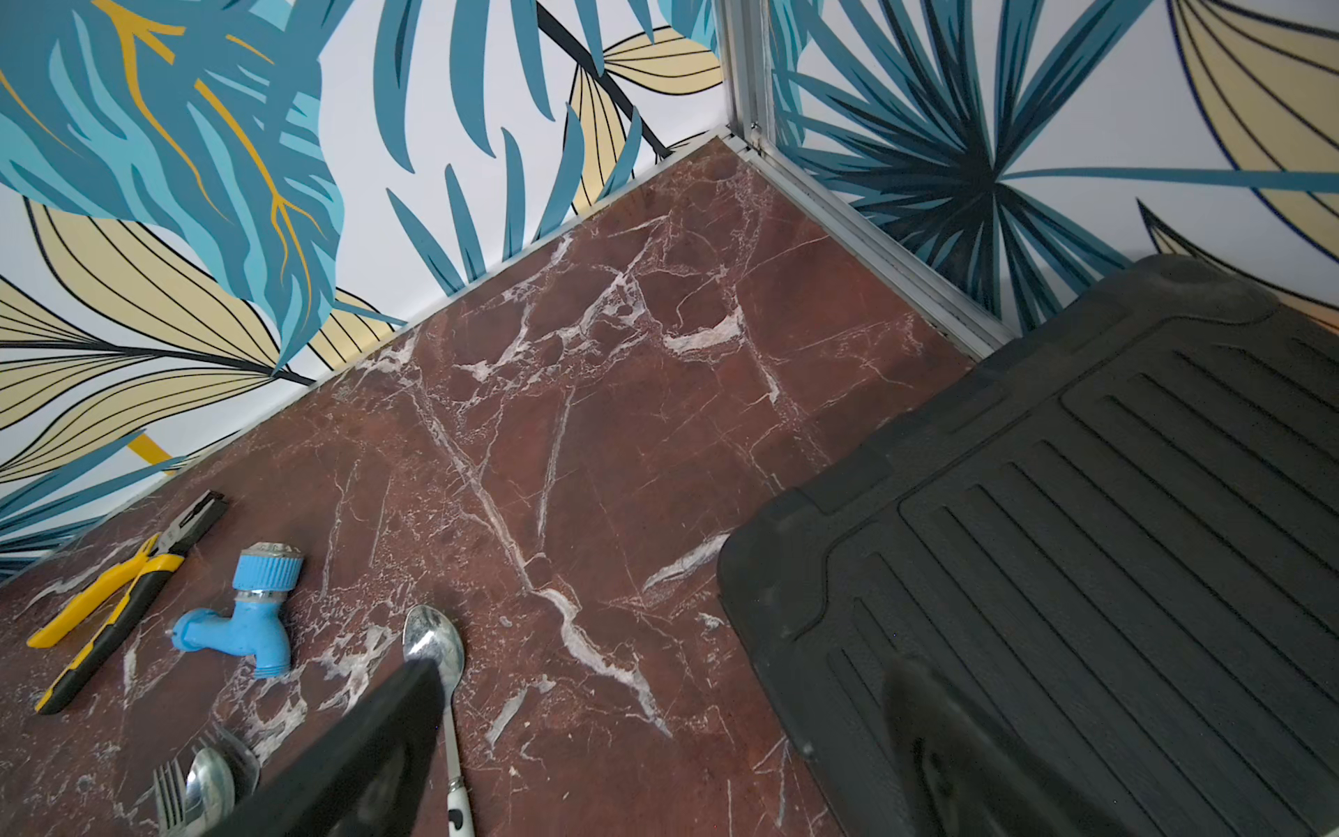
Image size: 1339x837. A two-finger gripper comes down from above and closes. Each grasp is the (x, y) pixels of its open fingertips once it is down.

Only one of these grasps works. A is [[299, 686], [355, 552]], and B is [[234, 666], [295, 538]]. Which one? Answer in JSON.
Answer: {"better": "B", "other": "misses"}

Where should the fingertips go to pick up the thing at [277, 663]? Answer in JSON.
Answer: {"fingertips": [[231, 670], [298, 536]]}

